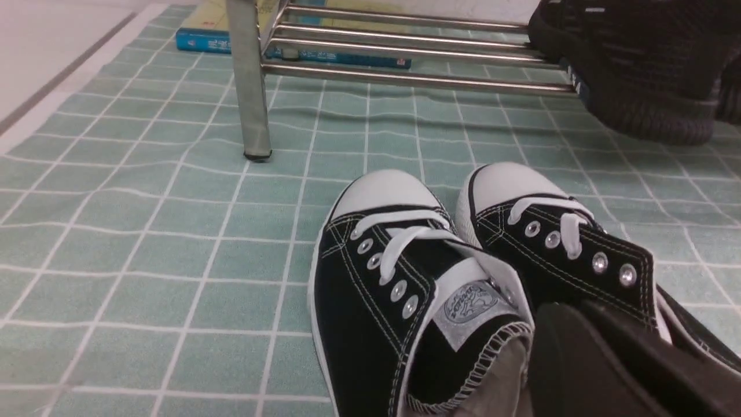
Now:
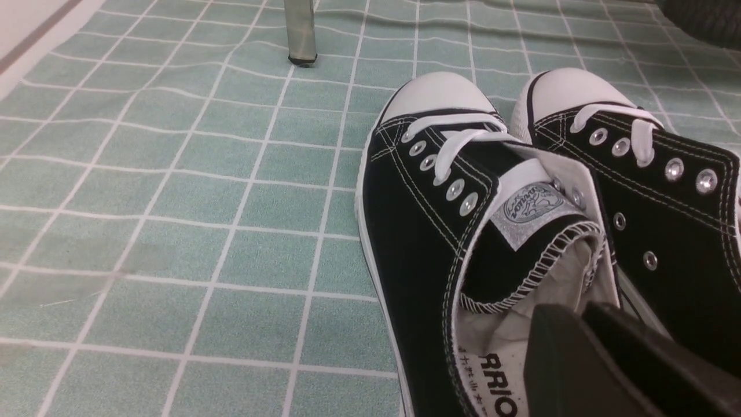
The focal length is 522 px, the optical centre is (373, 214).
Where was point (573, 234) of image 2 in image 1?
[505, 335]
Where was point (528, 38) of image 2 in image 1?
[470, 129]
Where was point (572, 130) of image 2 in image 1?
[509, 222]
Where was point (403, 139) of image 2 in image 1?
[352, 236]
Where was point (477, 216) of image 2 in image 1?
[417, 320]
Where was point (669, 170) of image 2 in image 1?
[595, 263]
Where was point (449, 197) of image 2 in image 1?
[393, 297]
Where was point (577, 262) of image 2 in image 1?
[514, 359]
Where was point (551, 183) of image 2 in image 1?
[488, 280]
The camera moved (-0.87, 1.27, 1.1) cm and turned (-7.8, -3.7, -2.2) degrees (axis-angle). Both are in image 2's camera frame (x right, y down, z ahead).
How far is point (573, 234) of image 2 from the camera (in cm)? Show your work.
In image 1: (505, 335)
Lens distortion: small
Without the rotation = (505, 335) rotated by (7.8, 3.7, 2.2) degrees = (535, 269)
Disparity in x = 535 − 573 = -38 px
Pixels from centre = 535 − 373 = 162 px
Depth = (focal length × move right − pixels from centre × move ahead) ÷ disparity = (522 × (-0.87) − 162 × 1.1) ÷ (-38) = (-454.14 − 178.2) ÷ (-38) = -632.34 ÷ (-38) = 16.6 cm
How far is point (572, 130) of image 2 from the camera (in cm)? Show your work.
In image 1: (509, 222)
Lens distortion: small
Without the rotation = (509, 222) rotated by (7.8, 3.7, 2.2) degrees = (548, 156)
Disparity in y = 156 − 130 = 26 px
Pixels from centre = 156 − 214 = -58 px
Depth = (focal length × move down − pixels from centre × move ahead) ÷ disparity = (522 × 1.27 − (-58) × 1.1) ÷ 26 = (662.94 − (-63.8)) ÷ 26 = 726.74 ÷ 26 = 28.0 cm
